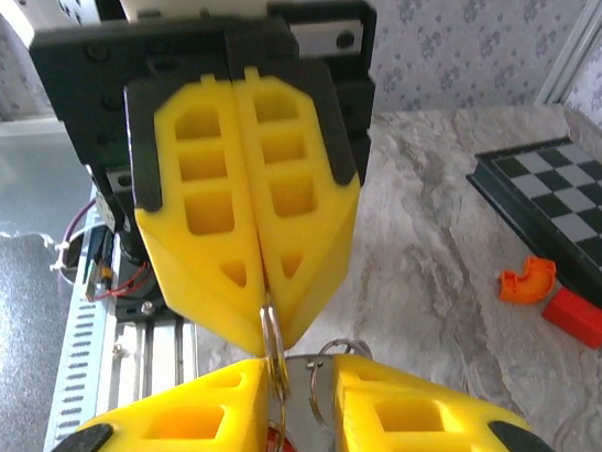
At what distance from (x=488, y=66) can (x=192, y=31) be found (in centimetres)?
82.1

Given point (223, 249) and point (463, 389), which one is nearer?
point (223, 249)

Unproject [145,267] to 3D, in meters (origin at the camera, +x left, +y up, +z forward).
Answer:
(0.175, -0.046, 0.483)

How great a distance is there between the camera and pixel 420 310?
0.486 m

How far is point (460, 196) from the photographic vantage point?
61.9cm

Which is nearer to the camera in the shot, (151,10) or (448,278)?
(151,10)

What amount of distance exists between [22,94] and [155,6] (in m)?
0.679

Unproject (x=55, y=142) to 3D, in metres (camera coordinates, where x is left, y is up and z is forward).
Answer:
(0.372, 0.126, 0.639)

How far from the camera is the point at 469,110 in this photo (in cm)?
78.1

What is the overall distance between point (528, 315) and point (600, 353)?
0.077m

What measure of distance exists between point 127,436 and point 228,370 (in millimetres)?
25

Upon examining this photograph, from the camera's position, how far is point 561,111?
80.5 cm

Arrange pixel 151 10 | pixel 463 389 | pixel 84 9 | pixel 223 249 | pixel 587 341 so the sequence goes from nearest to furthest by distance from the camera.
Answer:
pixel 223 249 < pixel 151 10 < pixel 84 9 < pixel 463 389 < pixel 587 341

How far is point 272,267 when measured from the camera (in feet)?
0.296

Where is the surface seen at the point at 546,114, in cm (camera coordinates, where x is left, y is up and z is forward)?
(-45.7, 20.8, 79.4)

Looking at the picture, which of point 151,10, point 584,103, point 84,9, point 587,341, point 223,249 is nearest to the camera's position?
point 223,249

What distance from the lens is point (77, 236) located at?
1.714ft

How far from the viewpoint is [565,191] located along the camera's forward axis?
58.1cm

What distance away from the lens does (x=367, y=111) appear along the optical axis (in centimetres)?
15.3

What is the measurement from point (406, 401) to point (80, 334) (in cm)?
44.7

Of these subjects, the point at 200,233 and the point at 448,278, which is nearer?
the point at 200,233

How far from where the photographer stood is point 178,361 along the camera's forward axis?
1.403ft

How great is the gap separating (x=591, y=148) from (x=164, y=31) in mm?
829
